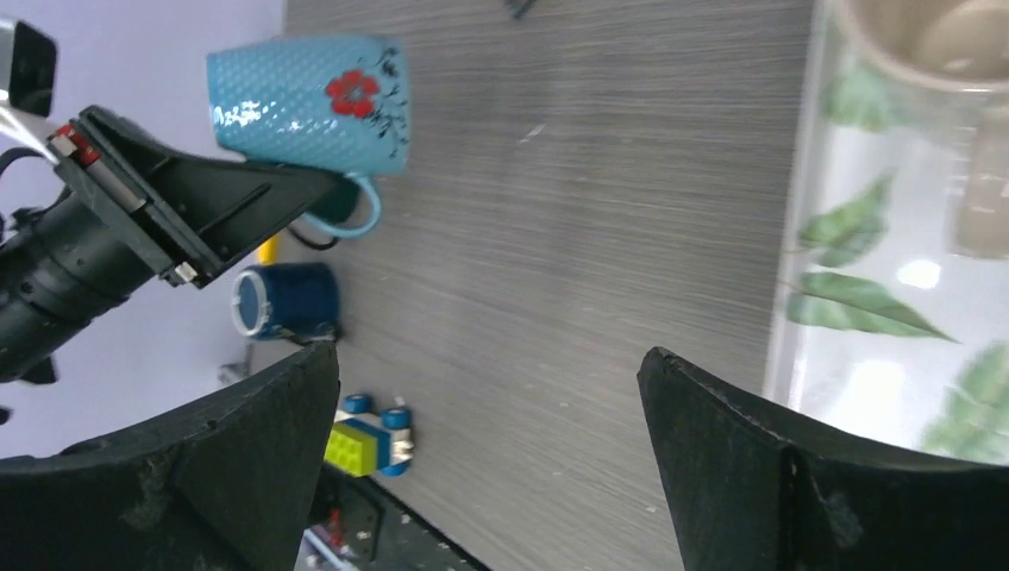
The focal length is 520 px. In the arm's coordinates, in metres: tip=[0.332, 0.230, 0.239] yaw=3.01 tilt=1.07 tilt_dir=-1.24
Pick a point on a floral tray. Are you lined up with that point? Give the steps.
Floral tray: at (888, 359)
Going straight down, the gripper lands at: (719, 328)
Gap right in the image ≈ 0.085 m
Gap up in the image ≈ -0.015 m
Image right, in the arm's axes = (cos(yaw), sin(yaw)) = (cos(3.01), sin(3.01)) = (-0.991, 0.131)
Image up, in the arm's axes = (-sin(yaw), cos(yaw)) = (-0.131, -0.991)
Move = gap right · image right + gap up · image up = 0.085 · (-0.991, 0.131) + (-0.015) · (-0.131, -0.991) = (-0.082, 0.026) m
Goal = tip + move = (0.332, 0.230) + (-0.082, 0.026) = (0.250, 0.256) m
Length of the move = √((-0.082)² + 0.026²) = 0.086 m
Lined up (within 0.02 m)? 0.086 ≥ 0.02, so no
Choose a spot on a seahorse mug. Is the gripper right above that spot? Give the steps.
Seahorse mug: at (933, 42)
Going straight down, the gripper lands at: (719, 328)
Gap right in the image ≈ 0.105 m
Gap up in the image ≈ 0.141 m
Image right, in the arm's axes = (cos(yaw), sin(yaw)) = (cos(3.01), sin(3.01)) = (-0.991, 0.131)
Image up, in the arm's axes = (-sin(yaw), cos(yaw)) = (-0.131, -0.991)
Move = gap right · image right + gap up · image up = 0.105 · (-0.991, 0.131) + 0.141 · (-0.131, -0.991) = (-0.123, -0.126) m
Goal = tip + move = (0.332, 0.230) + (-0.123, -0.126) = (0.209, 0.104) m
Length of the move = √((-0.123)² + (-0.126)²) = 0.176 m
Lined up (within 0.02 m)? 0.176 ≥ 0.02, so no
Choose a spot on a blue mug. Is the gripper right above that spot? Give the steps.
Blue mug: at (309, 94)
Going straight down, the gripper lands at: (719, 328)
Gap right in the image ≈ -0.153 m
Gap up in the image ≈ 0.128 m
Image right, in the arm's axes = (cos(yaw), sin(yaw)) = (cos(3.01), sin(3.01)) = (-0.991, 0.131)
Image up, in the arm's axes = (-sin(yaw), cos(yaw)) = (-0.131, -0.991)
Move = gap right · image right + gap up · image up = -0.153 · (-0.991, 0.131) + 0.128 · (-0.131, -0.991) = (0.135, -0.147) m
Goal = tip + move = (0.332, 0.230) + (0.135, -0.147) = (0.467, 0.083) m
Length of the move = √(0.135² + (-0.147)²) = 0.200 m
Lined up (within 0.02 m)? 0.200 ≥ 0.02, so no
